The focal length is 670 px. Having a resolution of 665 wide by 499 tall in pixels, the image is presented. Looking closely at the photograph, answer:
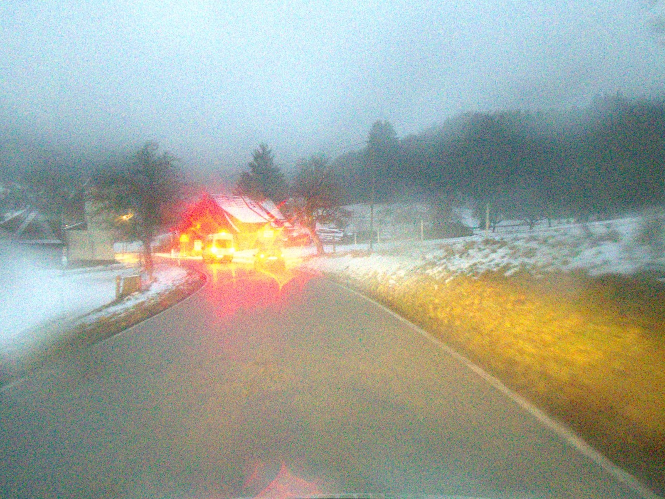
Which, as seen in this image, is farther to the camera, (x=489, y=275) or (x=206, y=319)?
(x=206, y=319)

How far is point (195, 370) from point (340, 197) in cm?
3946

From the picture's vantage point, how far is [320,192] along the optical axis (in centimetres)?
4674

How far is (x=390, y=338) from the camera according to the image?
1097 cm

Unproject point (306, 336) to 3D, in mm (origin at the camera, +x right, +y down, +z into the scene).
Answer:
(-444, 1400, 11315)

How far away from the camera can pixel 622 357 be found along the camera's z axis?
21.1 feet

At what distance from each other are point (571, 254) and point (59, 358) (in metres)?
8.43

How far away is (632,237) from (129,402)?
28.4ft

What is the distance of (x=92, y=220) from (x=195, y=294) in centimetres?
5182

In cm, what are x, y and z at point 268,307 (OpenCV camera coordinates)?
(-161, 139, 1697)

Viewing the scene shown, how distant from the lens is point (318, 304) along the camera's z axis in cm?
1706

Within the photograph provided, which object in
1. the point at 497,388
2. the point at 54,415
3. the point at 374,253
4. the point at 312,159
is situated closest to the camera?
the point at 54,415

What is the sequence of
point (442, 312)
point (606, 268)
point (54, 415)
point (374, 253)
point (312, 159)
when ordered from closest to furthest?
point (54, 415), point (606, 268), point (442, 312), point (374, 253), point (312, 159)

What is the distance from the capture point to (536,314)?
29.7 feet

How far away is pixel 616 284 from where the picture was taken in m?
8.14

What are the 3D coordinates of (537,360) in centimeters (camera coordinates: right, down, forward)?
(239, 123, 781)

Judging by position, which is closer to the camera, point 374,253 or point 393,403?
point 393,403

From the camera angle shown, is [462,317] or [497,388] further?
[462,317]

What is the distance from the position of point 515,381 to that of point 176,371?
4042 millimetres

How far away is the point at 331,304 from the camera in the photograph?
1725 cm

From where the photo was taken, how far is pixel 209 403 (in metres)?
6.64

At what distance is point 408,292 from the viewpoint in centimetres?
1707

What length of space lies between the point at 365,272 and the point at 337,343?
52.2 ft
